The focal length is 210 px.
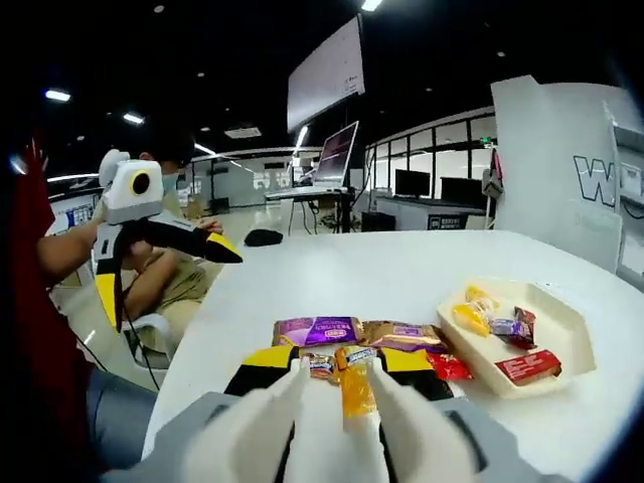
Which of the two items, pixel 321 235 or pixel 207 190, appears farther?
pixel 207 190

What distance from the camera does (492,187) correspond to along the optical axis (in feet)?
6.199

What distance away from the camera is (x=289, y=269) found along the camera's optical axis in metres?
0.370

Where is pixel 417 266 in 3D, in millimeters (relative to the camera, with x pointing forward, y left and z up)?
(387, -158, -25)

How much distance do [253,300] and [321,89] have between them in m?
0.771

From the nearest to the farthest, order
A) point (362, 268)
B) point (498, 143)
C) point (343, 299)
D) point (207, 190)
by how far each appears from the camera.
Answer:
point (343, 299) → point (362, 268) → point (498, 143) → point (207, 190)

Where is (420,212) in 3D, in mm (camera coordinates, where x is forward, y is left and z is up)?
(2115, -912, 433)

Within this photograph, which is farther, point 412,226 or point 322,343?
point 412,226

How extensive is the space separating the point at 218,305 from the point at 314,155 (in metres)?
5.441

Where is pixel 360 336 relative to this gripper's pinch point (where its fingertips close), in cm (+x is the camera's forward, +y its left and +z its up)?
(5.8, -1.3, -2.2)

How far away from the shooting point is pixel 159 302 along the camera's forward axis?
0.462m

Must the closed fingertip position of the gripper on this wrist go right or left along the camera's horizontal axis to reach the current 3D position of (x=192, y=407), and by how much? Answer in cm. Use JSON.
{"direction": "left", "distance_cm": 5.7}

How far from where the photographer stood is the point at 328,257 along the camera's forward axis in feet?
1.411

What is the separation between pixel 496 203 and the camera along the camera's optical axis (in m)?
1.988

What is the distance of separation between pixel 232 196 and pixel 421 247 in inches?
203.36

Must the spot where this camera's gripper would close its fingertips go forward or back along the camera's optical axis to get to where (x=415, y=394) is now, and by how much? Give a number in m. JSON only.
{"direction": "back", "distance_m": 0.066}

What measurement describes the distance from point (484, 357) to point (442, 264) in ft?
0.997

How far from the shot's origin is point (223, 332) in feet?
0.636

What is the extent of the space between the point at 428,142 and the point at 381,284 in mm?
4626

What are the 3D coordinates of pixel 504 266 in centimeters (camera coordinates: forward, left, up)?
(37.4, -39.1, -3.0)

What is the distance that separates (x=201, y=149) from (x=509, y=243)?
19.570 feet

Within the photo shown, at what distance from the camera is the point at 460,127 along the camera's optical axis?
2.891 meters

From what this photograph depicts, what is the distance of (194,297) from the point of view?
0.583m

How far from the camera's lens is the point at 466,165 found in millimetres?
3015

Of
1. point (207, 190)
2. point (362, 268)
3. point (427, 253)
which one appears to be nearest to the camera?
point (362, 268)

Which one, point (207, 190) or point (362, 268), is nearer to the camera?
point (362, 268)

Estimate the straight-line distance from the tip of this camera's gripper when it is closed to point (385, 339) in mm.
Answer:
61
